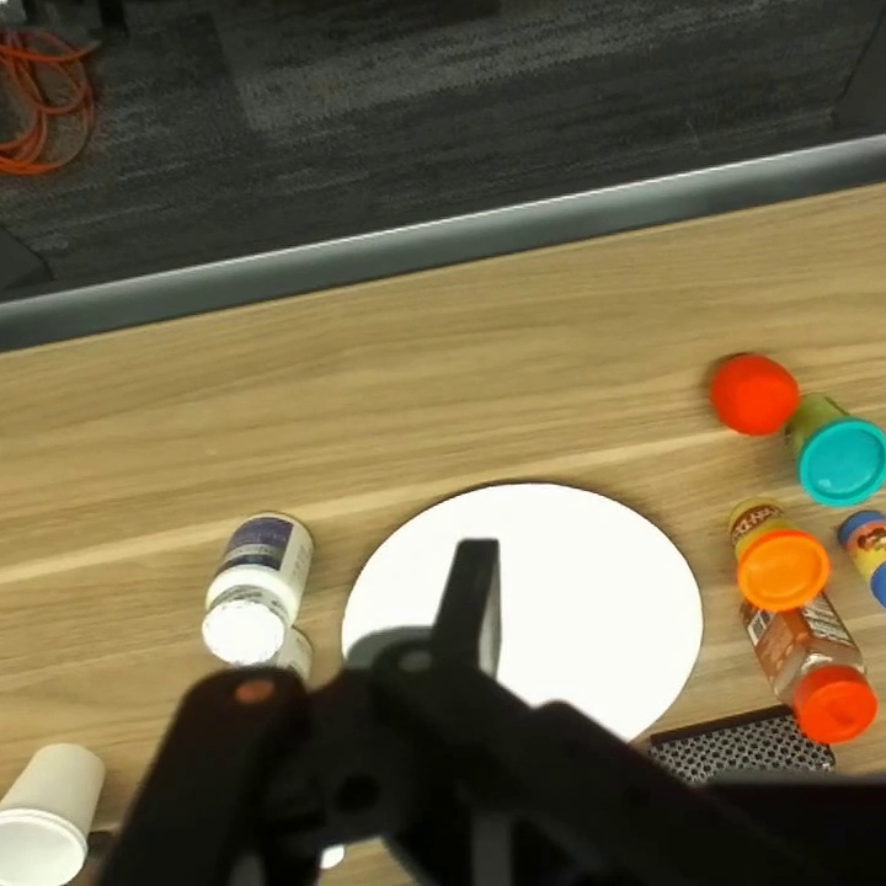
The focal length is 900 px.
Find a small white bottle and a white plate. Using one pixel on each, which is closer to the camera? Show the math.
Small white bottle: at (260, 580), depth ≈ 45.6 cm
White plate: at (599, 594), depth ≈ 56.4 cm
Comparison: 45.6 < 56.4
Answer: small white bottle
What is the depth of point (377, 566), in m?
0.518
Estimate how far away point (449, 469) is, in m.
0.517
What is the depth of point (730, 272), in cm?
48.3
